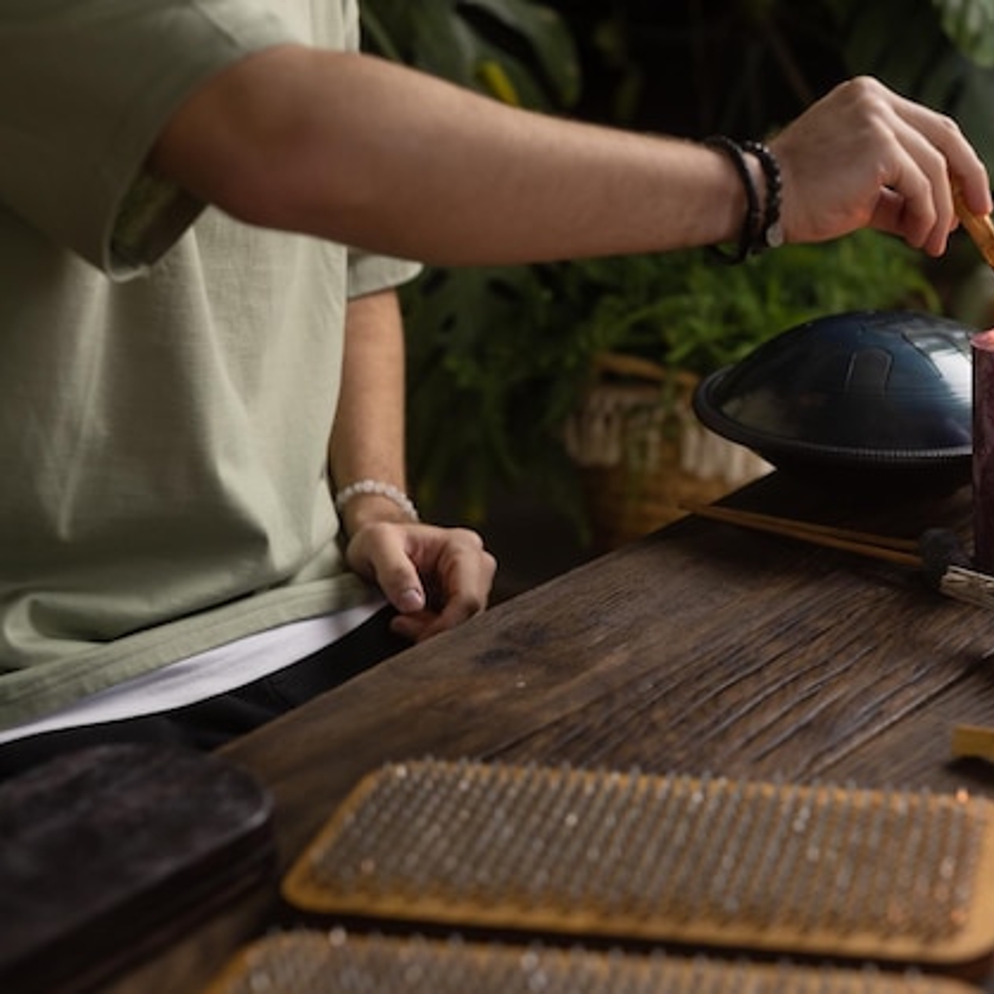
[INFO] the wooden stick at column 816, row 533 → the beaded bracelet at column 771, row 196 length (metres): 0.26
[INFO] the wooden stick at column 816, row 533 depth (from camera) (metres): 1.82
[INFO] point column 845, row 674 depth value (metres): 1.63
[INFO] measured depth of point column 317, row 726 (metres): 1.57
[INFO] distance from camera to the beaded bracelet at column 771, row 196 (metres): 1.65
